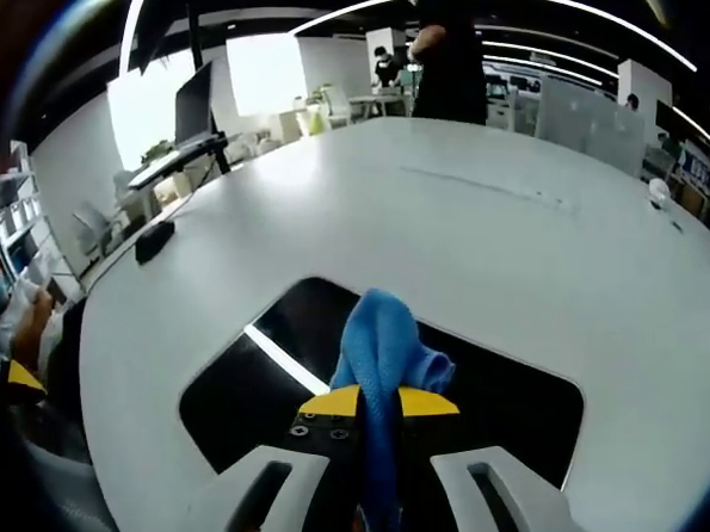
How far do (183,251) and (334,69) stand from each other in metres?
5.872

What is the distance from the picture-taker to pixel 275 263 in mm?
235

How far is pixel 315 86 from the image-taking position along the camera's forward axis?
4273 millimetres

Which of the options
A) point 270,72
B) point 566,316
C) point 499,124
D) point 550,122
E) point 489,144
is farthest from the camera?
point 270,72

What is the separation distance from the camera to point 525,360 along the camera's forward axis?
0.400 ft

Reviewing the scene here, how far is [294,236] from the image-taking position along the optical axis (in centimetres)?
26.7

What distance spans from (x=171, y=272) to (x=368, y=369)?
28.5 cm

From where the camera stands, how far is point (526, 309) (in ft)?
0.499

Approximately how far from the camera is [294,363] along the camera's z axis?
147mm

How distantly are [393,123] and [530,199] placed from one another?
678 millimetres

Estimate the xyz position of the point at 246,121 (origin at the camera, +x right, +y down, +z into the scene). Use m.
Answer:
(-2.076, -2.755, 3.901)

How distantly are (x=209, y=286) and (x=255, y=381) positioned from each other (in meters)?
0.129

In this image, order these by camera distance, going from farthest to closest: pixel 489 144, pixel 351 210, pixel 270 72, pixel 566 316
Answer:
pixel 270 72
pixel 489 144
pixel 351 210
pixel 566 316

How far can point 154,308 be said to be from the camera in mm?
211

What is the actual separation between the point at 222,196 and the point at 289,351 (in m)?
0.401

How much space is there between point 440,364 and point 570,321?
0.124 metres

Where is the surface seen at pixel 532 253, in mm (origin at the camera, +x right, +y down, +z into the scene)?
(168, -14, 197)

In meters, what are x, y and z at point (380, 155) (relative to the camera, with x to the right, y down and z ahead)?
(0.048, -0.218, 0.464)

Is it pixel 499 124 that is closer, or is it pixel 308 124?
pixel 499 124

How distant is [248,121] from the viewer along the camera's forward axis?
393.4 cm

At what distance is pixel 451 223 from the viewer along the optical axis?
0.246 m

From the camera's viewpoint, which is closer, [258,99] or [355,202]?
[355,202]
